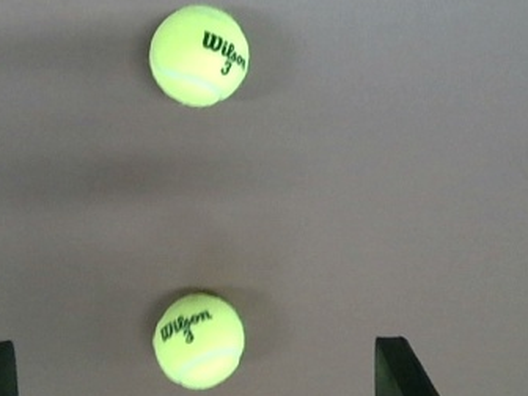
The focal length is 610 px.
Could you tell me the width of the yellow-green tennis ball at (198, 51)? Report lengths in centimeters.
6.4
I want to know how far the yellow-green tennis ball at (198, 51) is from the camera. Report lengths in centimeters.
39.0
